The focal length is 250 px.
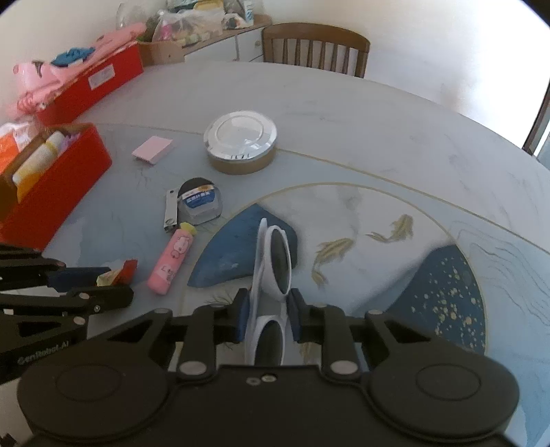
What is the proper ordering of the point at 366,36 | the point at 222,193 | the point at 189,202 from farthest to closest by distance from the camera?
1. the point at 366,36
2. the point at 222,193
3. the point at 189,202

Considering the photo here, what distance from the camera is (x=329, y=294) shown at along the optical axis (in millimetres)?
175

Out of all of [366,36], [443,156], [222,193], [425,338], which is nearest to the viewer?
[425,338]

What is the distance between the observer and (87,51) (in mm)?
358

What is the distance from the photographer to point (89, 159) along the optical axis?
244 mm

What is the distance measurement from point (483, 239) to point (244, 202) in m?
0.24

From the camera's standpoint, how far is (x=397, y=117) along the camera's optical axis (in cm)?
32.3

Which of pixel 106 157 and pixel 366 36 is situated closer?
pixel 106 157

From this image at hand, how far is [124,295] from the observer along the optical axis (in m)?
0.16

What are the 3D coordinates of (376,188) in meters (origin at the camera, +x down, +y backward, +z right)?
(-0.045, -0.234, 0.106)

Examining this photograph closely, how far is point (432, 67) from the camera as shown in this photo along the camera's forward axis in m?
0.72

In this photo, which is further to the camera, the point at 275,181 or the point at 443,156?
the point at 443,156

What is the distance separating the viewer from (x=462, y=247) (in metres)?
0.19

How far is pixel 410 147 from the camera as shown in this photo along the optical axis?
10.87 inches

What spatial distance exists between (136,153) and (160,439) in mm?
315

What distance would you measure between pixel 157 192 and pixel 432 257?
0.27 m

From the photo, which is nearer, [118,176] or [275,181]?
[275,181]

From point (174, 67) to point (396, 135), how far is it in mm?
556

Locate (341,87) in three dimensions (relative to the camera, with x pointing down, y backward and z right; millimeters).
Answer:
(-258, -382, 125)

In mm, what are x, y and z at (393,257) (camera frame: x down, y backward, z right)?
(18, -189, 100)

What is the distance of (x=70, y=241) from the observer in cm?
21.3

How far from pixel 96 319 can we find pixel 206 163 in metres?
0.19

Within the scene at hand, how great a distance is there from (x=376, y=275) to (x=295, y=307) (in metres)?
0.10
